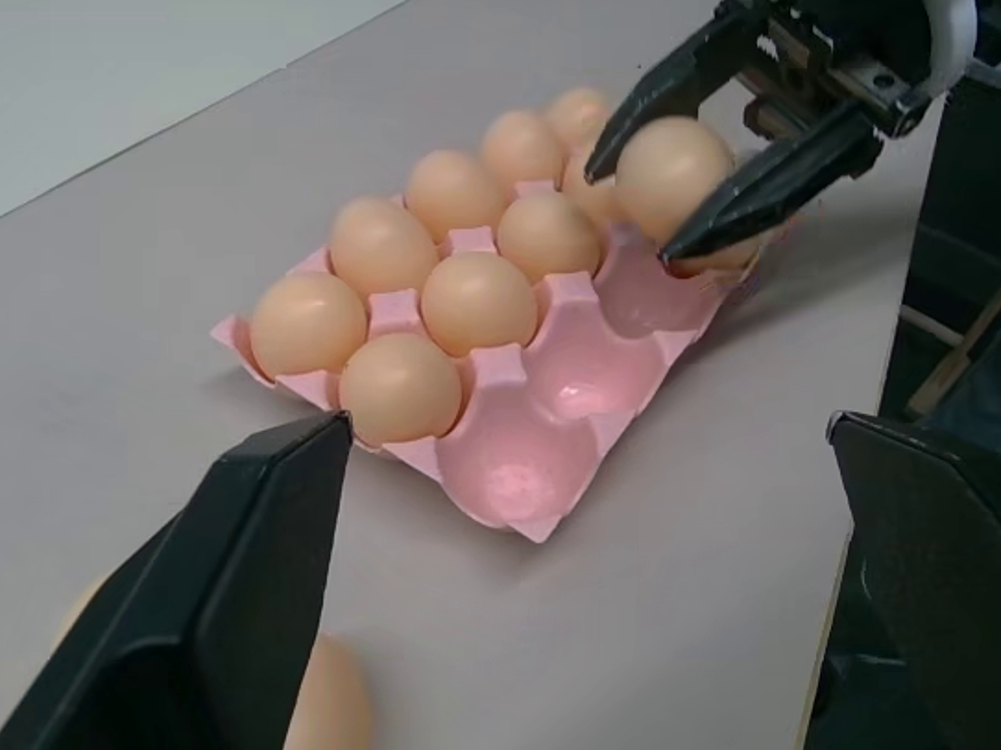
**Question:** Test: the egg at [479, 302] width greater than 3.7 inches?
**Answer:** no

